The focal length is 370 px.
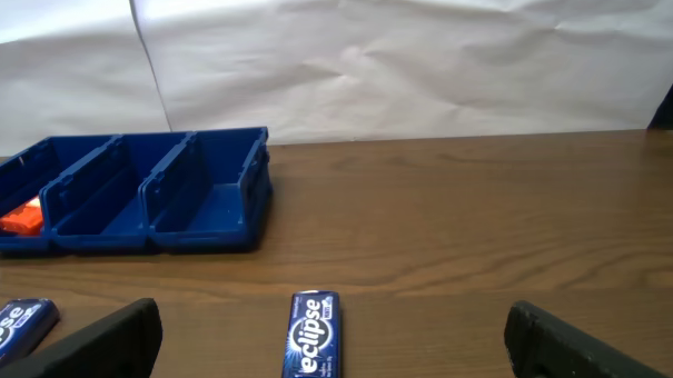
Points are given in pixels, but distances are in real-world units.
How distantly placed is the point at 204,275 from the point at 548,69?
552 millimetres

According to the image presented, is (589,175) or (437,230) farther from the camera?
(589,175)

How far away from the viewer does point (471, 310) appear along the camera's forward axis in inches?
11.87

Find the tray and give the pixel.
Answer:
(205, 226)

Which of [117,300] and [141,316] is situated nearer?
[141,316]

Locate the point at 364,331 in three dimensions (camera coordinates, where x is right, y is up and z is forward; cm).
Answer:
(2.2, -11.4, 28.9)

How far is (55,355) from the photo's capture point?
2.54 inches

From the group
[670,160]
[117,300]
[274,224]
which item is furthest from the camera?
[670,160]

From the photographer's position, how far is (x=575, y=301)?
305 millimetres

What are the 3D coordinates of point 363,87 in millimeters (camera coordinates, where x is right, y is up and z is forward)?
(41, 155, 554)

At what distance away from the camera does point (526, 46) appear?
0.52m

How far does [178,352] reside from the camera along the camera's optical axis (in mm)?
282

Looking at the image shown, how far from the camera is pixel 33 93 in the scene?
1.890ft

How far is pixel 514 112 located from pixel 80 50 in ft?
2.20

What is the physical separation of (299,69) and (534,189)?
1.190 feet

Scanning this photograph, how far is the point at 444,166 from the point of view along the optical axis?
0.52 meters

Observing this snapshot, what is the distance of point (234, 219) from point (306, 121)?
225mm

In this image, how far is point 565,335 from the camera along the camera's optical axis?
2.98 inches
